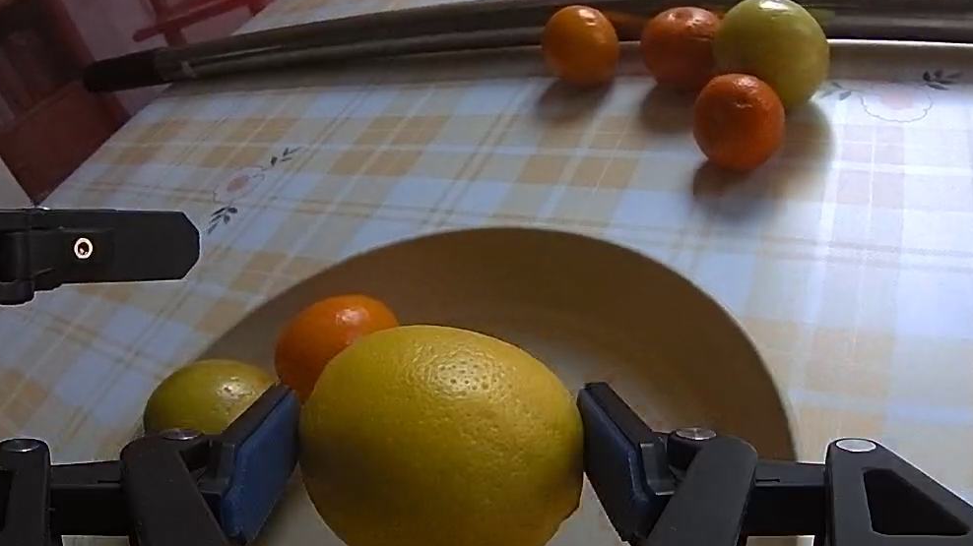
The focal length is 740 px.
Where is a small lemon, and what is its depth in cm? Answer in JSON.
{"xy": [436, 439], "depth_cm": 11.6}
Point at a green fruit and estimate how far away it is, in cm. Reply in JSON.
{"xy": [770, 38], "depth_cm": 25.8}
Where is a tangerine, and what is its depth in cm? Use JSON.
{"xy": [738, 114], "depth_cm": 24.8}
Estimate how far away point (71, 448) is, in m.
0.269
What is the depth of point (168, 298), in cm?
32.8
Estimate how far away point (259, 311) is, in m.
0.249
